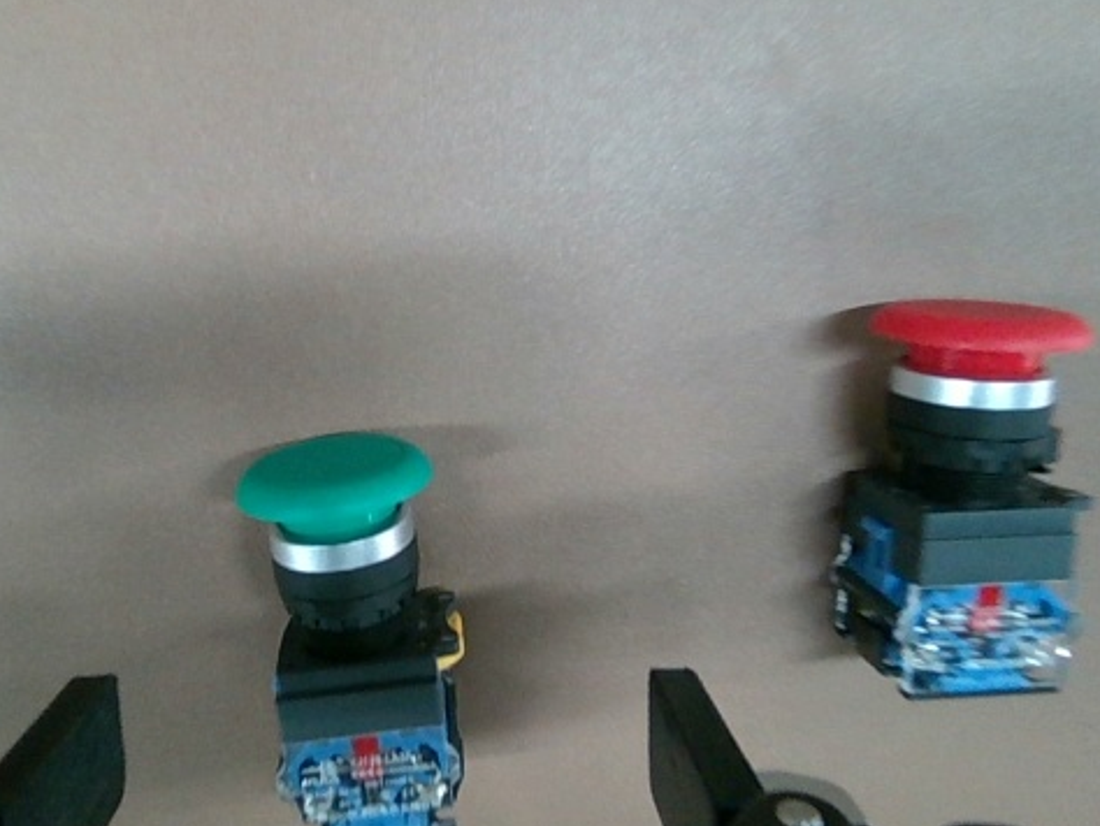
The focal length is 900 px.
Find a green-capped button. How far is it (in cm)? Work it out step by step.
Position in the image: (333, 486)
Opposite edges: (237, 487), (421, 487)
Size in pixels = 421 - 237 = 184 px
True size ~ 3.6 cm
Depth = focal length * true size / size in pixels = 900 * 3.6 / 184 = 17.6 cm
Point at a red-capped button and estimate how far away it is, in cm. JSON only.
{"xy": [978, 339], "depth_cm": 16.5}
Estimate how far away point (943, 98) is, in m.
0.19
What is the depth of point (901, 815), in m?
0.21
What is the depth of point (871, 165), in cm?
19.1
